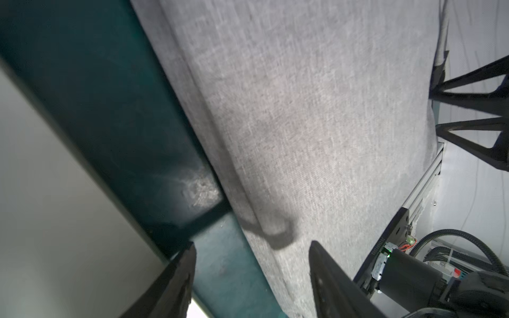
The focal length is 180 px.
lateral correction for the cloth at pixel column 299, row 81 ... 2.0 centimetres to the right
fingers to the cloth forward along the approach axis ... 1.9 centimetres
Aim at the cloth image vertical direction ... Up
